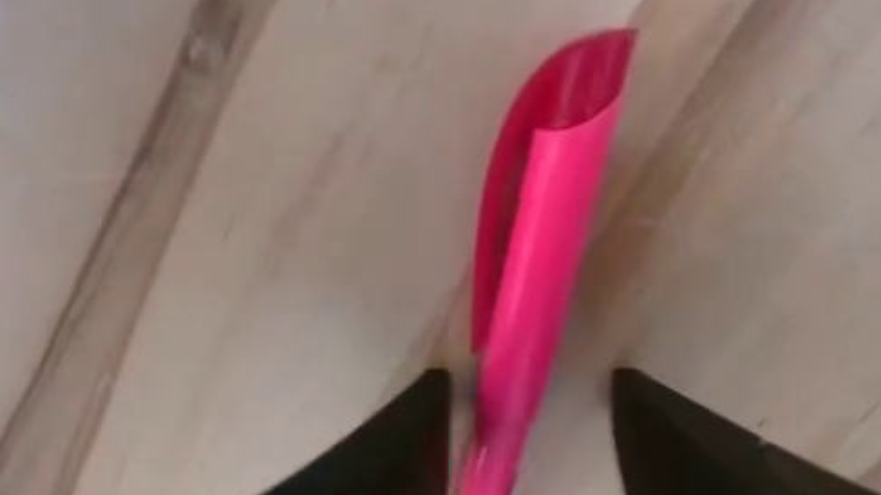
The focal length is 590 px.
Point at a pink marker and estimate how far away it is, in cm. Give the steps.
Location: (530, 311)
Edge pixels: (470, 308), (562, 329)
Apparent size = √((562 - 470)² + (329 - 308)²) = 94 px
True size ≈ 1.6 cm
Distance from the camera = focal length · true size / apparent size = 590 · 1.6 / 94 = 10.0 cm
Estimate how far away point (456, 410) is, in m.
0.110
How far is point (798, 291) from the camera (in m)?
0.101
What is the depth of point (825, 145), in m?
0.091
